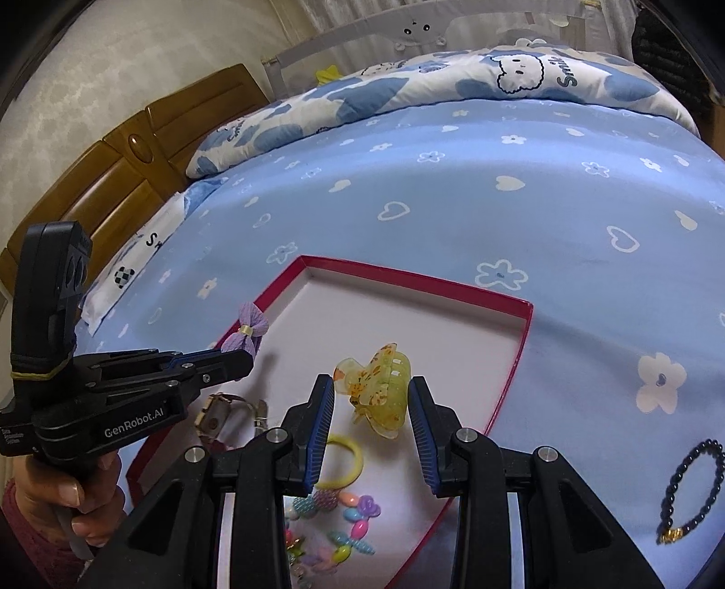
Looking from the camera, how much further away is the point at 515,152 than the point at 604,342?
181 mm.

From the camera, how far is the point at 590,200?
209 mm.

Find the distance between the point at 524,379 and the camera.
143 mm.

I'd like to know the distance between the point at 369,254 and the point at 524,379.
180 mm.

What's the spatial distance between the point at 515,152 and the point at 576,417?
361 mm.

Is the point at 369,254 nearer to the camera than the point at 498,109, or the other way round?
The point at 369,254.

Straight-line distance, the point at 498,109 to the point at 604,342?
602 mm.

